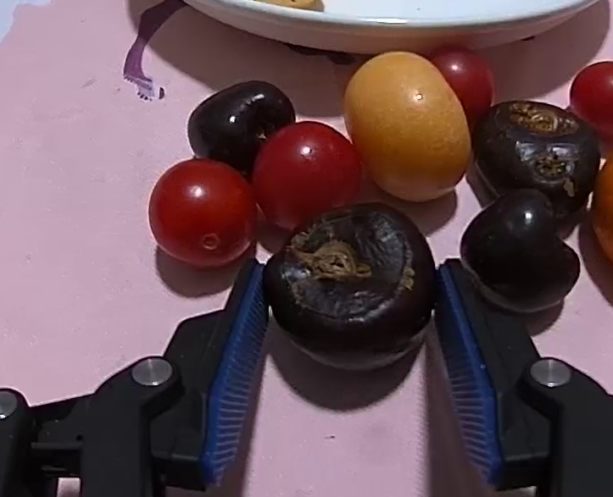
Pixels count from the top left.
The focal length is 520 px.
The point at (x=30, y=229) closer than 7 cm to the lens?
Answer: No.
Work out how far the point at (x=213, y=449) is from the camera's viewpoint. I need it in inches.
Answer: Looks like 3 in.
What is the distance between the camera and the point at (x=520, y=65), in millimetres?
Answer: Maybe 193 mm.
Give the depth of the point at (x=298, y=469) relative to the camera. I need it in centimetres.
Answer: Depth: 12 cm.
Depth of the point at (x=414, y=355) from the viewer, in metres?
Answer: Roughly 0.13 m from the viewpoint.
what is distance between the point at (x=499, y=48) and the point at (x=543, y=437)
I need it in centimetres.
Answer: Around 18 cm.
